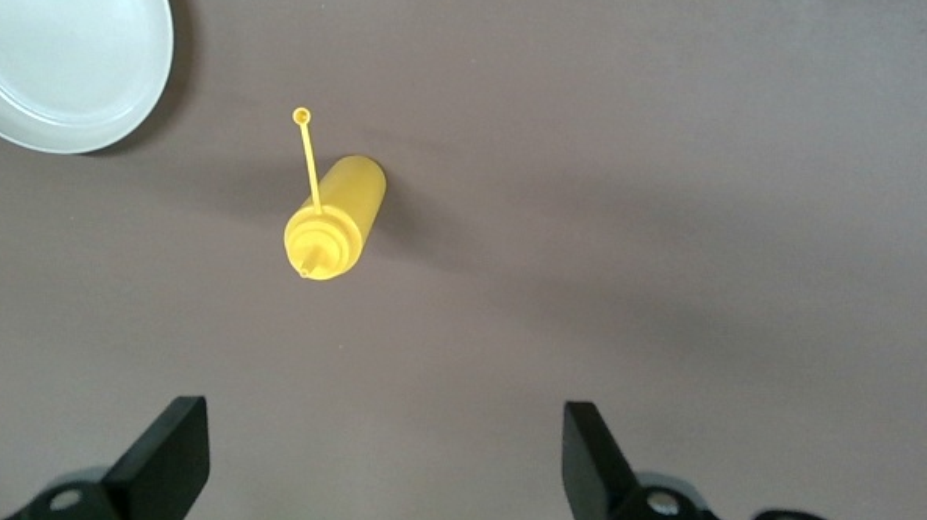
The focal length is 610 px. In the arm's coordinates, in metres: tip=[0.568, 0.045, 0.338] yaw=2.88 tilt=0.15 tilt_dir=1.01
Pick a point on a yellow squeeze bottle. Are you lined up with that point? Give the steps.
Yellow squeeze bottle: pixel (327, 230)
Where the gripper would land: (431, 160)
Gap right in the image: about -0.056 m
Gap up in the image: about -0.011 m
Image right, in the arm's axes = (cos(yaw), sin(yaw)) = (cos(2.88), sin(2.88)) = (-0.966, 0.259)
Image up, in the arm's axes = (-sin(yaw), cos(yaw)) = (-0.259, -0.966)
Move = gap right * image right + gap up * image up = -0.056 * (-0.966, 0.259) + (-0.011) * (-0.259, -0.966) = (0.057, -0.004) m
Target = tip + move = (0.568, 0.045) + (0.057, -0.004) = (0.625, 0.041) m
Distance to move = sqrt(0.057^2 + (-0.004)^2) = 0.057 m
Lined up (within 0.02 m)? 0.057 >= 0.02, so no
